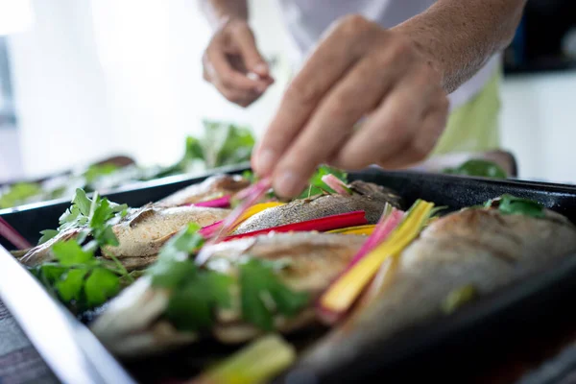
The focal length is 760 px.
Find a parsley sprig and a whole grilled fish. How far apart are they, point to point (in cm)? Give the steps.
Parsley sprig: pixel (219, 287), depth: about 44.1 cm
Whole grilled fish: pixel (298, 275), depth: about 46.4 cm
Offset across the image: about 4.6 cm
Depth offset = 46.4 - 44.1 = 2.3 cm
Total distance = sqrt(offset across the image^2 + depth offset^2) = sqrt(4.6^2 + 2.3^2) = 5.1 cm
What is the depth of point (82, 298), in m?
0.539
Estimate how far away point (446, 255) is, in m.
0.468
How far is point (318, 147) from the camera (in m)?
0.476
